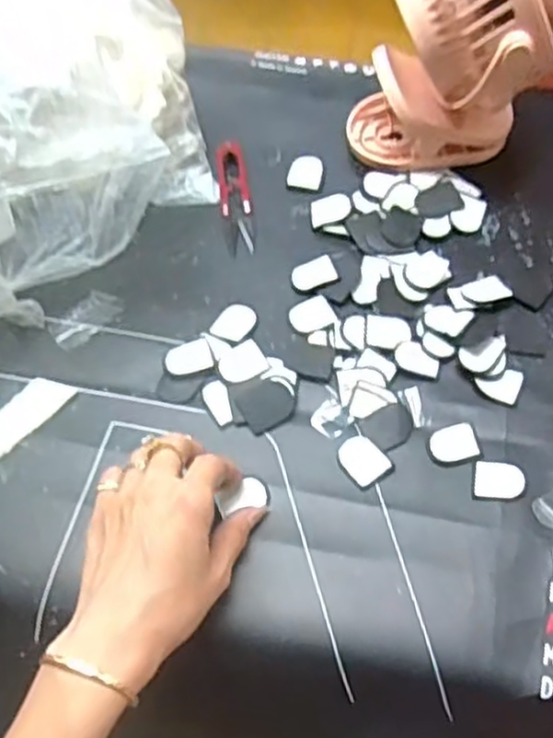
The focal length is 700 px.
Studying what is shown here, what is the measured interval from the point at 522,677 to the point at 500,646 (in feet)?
0.069

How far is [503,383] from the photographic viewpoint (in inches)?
18.05

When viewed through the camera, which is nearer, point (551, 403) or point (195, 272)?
point (551, 403)

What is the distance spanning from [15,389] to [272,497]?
0.615 ft

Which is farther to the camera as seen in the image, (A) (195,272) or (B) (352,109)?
(B) (352,109)

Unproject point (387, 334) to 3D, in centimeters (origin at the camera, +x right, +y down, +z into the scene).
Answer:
(7.7, -2.0, 48.3)

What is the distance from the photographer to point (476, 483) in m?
0.421

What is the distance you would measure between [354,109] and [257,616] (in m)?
0.415

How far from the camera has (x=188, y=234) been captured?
55.7cm

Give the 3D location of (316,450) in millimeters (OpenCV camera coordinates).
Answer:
(27, 55, 448)

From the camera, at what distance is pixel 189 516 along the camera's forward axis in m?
0.360

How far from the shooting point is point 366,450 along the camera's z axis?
440mm

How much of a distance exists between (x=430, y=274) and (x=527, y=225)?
0.093 metres

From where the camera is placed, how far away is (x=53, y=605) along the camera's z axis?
1.320 feet

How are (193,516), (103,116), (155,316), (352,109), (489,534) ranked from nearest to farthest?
(193,516) → (489,534) → (103,116) → (155,316) → (352,109)

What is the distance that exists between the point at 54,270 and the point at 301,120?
0.779 ft

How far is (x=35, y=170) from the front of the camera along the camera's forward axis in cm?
42.3

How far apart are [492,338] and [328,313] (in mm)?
114

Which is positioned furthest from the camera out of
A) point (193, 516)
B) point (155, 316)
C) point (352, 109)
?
point (352, 109)

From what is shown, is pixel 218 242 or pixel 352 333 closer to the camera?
pixel 352 333

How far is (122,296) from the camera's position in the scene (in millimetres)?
528

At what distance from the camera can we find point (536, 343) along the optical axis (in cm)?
47.7

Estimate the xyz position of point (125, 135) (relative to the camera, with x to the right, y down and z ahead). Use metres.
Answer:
(-0.082, -0.125, 0.448)
